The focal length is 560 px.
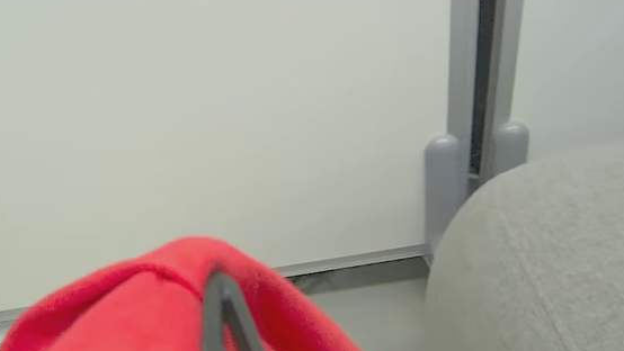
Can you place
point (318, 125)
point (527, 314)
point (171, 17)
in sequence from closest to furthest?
point (527, 314), point (171, 17), point (318, 125)

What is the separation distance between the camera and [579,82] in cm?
71.0

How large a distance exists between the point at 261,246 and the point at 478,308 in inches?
16.47

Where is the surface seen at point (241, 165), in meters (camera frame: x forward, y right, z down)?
(0.699, -0.090, -0.012)

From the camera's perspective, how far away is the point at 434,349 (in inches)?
18.77

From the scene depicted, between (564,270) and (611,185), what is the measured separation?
0.085m

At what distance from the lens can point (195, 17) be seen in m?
0.607

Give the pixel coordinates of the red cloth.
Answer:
(97, 345)

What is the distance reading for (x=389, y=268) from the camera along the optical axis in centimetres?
88.9

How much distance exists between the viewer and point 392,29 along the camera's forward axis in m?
0.647

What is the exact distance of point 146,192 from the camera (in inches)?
27.37

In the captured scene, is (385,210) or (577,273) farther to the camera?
(385,210)

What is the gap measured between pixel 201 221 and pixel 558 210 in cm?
45.6

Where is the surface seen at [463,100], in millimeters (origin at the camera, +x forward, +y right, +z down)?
(702, 170, -83)

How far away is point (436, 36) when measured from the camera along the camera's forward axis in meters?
0.659

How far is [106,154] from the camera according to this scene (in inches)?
26.08

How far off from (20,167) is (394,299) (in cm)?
55.3

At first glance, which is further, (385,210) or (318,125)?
(385,210)
